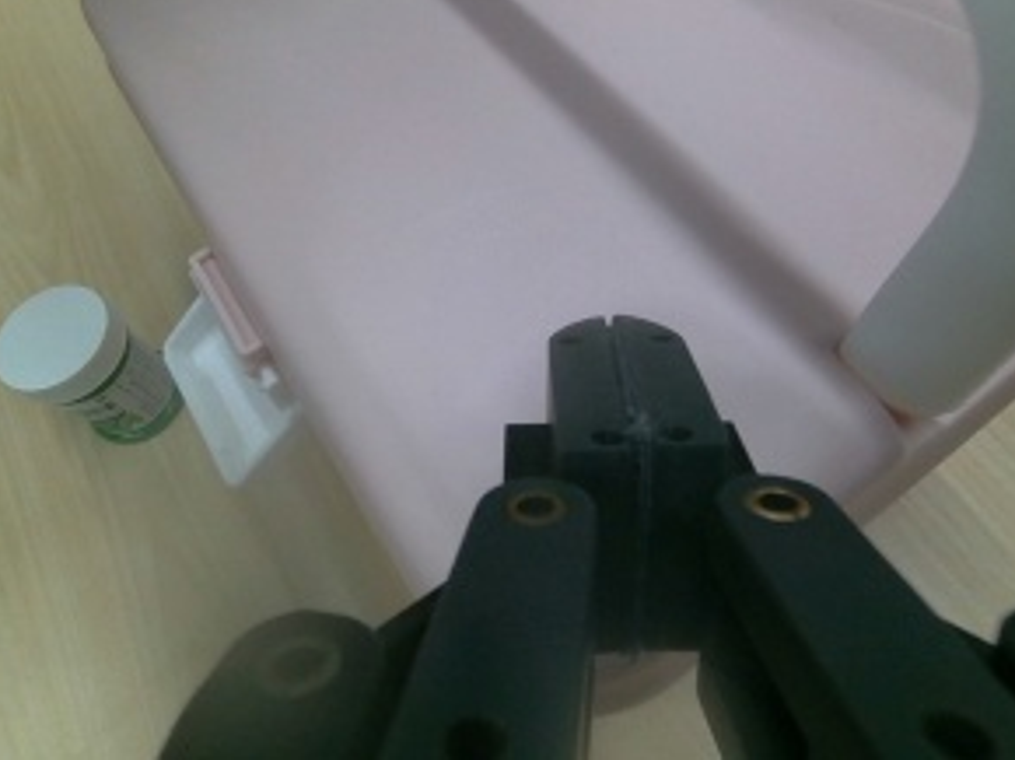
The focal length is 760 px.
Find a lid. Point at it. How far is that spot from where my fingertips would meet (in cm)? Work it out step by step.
Where the fingertips would meet: at (601, 383), depth ≈ 11.2 cm
Lid: at (61, 337), depth ≈ 25.6 cm
Forward = object depth − fingertip depth = 25.6 − 11.2 = 14.4 cm
Right of the fingertips ≈ -17.1 cm
Down from the fingertips ≈ -0.7 cm
Total distance = √(forward² + right² + down²) = √(14.4² + (-17.1)² + (-0.7)²) = 22.4 cm
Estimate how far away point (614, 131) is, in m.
0.130
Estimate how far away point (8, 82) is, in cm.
40.3
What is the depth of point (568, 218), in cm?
11.9
